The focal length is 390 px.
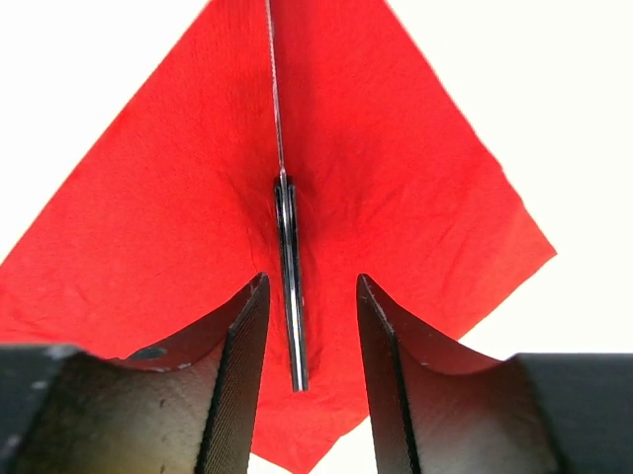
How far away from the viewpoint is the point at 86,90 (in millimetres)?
132

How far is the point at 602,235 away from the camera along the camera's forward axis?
209 mm

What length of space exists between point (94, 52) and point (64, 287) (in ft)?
0.316

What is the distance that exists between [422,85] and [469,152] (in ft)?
0.125

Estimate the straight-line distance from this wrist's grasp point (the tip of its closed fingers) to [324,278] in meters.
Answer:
0.037

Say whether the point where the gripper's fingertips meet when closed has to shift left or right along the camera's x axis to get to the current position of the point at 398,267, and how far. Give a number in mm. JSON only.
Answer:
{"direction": "right", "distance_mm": 42}

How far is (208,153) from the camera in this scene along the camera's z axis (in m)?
0.149

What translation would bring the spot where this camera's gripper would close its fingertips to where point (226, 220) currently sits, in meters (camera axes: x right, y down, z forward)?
(-0.036, -0.025, 0.013)

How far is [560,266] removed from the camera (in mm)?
213

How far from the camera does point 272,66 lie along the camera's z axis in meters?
0.139

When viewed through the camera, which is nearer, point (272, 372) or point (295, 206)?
point (295, 206)

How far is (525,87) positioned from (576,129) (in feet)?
0.120

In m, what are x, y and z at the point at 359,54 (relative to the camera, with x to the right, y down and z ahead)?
(0.015, -0.068, 0.143)

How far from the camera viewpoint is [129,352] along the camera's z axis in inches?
7.19

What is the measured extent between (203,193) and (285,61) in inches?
2.34

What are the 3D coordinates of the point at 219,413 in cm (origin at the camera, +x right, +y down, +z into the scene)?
(-2.0, 3.5, 7.7)

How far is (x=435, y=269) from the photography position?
0.642 feet

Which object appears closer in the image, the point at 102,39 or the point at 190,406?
the point at 190,406

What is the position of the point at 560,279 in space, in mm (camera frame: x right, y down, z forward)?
(138, 25, 218)

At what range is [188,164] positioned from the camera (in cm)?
14.9

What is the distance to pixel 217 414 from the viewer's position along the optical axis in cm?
7.5

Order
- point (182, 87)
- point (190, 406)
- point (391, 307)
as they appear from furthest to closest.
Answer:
point (182, 87), point (391, 307), point (190, 406)

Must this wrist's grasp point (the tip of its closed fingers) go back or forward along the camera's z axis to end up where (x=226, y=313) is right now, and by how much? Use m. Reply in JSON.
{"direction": "back", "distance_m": 0.046}

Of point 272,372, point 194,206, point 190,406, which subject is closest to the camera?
point 190,406

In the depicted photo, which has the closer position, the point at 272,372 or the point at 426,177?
the point at 426,177

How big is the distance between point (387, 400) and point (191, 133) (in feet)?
0.374

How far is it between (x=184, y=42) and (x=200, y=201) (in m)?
0.058
